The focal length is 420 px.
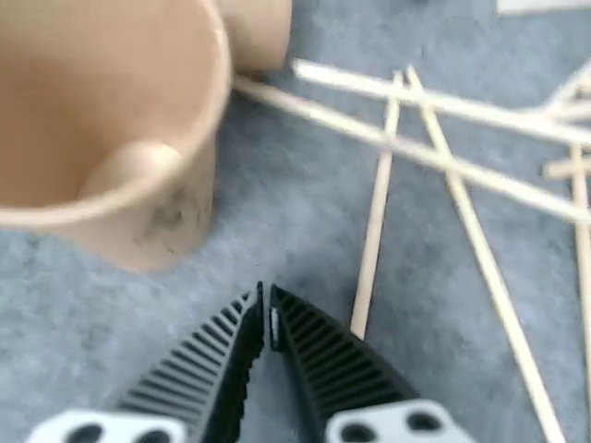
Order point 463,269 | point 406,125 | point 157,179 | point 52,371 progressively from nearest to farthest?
point 157,179
point 52,371
point 463,269
point 406,125

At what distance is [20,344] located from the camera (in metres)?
0.153

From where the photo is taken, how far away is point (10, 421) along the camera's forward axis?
0.144 m

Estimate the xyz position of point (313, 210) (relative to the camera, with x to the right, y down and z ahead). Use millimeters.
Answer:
(8, -5, 179)

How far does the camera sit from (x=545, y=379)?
0.534 feet

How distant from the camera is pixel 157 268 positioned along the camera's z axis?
0.162 meters

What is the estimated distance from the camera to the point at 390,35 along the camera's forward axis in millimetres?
212

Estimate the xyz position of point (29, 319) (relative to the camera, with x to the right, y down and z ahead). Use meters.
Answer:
(-0.099, 0.036, 0.156)

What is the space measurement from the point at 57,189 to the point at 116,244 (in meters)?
0.055

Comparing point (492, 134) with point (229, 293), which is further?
point (492, 134)

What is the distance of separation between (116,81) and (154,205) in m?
0.069

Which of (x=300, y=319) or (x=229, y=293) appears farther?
(x=229, y=293)

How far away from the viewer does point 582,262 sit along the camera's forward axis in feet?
0.586

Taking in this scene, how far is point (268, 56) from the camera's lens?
0.558ft

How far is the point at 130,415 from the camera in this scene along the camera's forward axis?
0.246 feet

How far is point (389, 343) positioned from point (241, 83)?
0.131 metres

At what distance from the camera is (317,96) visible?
0.647 ft

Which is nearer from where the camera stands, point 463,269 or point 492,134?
point 463,269

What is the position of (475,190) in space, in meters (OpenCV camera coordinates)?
(0.081, -0.014, 0.187)

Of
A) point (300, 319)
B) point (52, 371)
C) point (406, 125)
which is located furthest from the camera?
point (406, 125)

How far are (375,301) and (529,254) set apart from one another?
7.1 cm

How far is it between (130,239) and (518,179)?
0.549ft

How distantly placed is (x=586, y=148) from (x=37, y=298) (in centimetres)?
24.7
